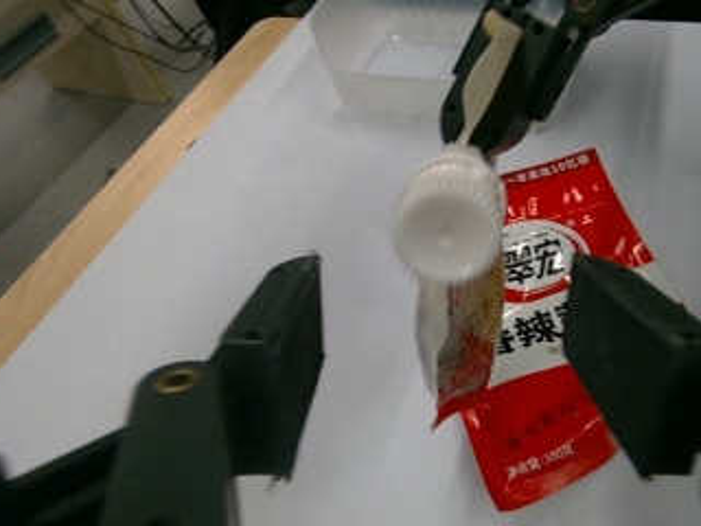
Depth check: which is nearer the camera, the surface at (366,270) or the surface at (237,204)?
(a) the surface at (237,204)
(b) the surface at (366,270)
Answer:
(b) the surface at (366,270)
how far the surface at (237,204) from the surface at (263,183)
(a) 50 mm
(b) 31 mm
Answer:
(b) 31 mm
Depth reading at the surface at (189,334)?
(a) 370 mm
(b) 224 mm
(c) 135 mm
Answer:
(a) 370 mm
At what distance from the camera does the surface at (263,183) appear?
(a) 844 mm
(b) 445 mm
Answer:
(b) 445 mm
